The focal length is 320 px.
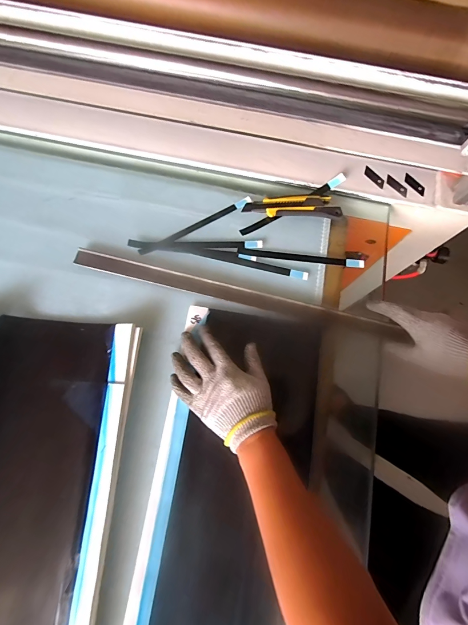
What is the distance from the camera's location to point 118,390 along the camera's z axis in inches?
17.03

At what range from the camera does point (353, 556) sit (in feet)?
0.977

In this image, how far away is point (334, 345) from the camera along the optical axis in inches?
18.64

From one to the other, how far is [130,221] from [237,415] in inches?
13.44

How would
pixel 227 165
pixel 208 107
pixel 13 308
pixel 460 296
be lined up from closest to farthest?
pixel 208 107, pixel 13 308, pixel 227 165, pixel 460 296

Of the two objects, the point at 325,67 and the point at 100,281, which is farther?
the point at 100,281

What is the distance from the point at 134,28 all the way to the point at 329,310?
1.447 ft

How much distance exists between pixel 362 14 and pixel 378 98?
9.9 cm

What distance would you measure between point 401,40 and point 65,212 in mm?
532

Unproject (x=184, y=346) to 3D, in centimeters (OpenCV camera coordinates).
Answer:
(-6.8, 4.6, 44.9)

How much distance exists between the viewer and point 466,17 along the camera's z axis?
0.352 m

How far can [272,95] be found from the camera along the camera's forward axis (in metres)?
0.394

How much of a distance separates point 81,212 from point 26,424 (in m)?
0.320

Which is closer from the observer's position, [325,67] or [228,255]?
[325,67]

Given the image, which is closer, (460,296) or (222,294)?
(222,294)

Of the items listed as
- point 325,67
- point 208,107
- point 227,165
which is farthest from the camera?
point 227,165

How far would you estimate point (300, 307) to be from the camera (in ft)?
1.567

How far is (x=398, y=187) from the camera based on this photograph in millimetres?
529

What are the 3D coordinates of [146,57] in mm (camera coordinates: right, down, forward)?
(-110, -321, 392)

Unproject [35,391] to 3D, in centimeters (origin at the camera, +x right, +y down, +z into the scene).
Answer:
(-26.8, 10.6, 44.9)

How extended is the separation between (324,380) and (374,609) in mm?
248

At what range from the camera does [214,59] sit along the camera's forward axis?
382 millimetres

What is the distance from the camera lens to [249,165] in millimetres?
533
